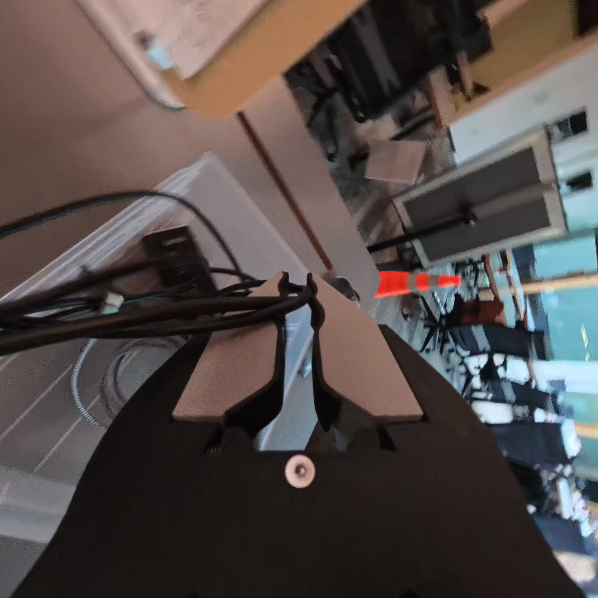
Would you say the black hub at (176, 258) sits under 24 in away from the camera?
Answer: Yes.
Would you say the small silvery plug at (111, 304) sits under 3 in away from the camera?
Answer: No.
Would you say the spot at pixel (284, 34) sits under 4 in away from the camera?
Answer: No.
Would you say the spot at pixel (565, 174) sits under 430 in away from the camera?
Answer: Yes.
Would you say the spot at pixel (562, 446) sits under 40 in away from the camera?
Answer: No.
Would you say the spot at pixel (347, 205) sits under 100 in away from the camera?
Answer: Yes.
